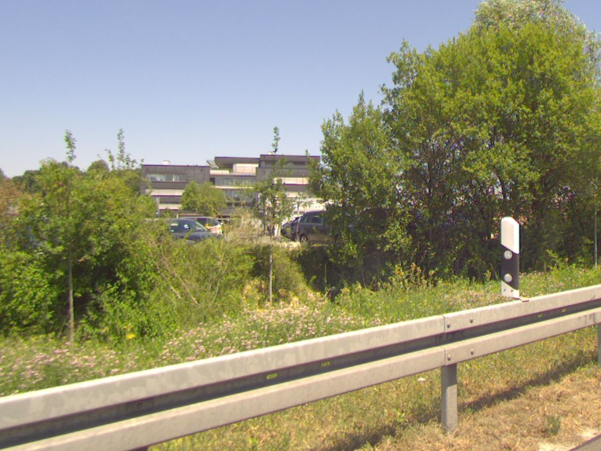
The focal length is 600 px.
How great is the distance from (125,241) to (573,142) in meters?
16.0

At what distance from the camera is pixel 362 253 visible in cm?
2020

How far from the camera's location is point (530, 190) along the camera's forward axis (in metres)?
21.6

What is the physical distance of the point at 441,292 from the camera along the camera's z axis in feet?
62.5

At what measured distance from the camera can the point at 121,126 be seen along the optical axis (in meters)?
30.7

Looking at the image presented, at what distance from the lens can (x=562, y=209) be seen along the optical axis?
78.7ft

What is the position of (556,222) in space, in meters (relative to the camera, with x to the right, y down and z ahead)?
(10.10, -0.08, 22.72)

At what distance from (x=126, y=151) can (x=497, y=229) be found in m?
18.7

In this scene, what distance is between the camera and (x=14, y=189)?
1393 cm

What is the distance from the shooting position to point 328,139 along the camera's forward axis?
17.8 m

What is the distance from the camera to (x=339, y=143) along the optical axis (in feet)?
58.1

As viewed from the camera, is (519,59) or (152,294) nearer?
(152,294)

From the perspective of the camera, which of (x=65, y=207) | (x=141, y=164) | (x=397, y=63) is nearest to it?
(x=65, y=207)

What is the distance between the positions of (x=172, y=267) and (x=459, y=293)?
8.88m

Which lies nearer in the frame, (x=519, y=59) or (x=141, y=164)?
(x=519, y=59)

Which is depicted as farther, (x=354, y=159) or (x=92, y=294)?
(x=354, y=159)

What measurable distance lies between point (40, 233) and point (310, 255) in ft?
28.1

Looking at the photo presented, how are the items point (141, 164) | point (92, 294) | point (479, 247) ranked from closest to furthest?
point (92, 294) → point (479, 247) → point (141, 164)

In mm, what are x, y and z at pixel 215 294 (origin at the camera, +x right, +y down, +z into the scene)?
(-2109, 1658, 15715)

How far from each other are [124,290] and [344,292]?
22.0 feet

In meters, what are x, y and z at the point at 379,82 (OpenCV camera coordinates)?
(2.57, -4.44, 18.86)

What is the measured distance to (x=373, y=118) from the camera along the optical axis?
60.5 ft

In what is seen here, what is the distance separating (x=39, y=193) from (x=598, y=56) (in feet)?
63.5
